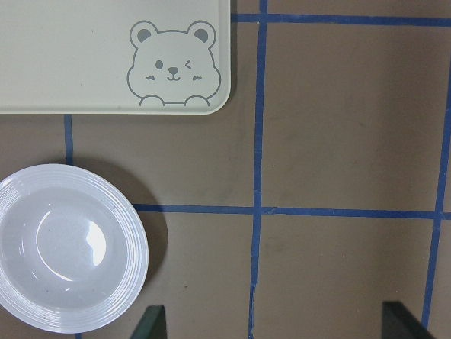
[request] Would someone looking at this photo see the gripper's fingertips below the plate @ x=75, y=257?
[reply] Yes.
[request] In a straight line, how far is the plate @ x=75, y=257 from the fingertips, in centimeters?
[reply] Approximately 40.3 cm.
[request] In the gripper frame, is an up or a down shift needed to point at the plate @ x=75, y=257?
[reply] Down.
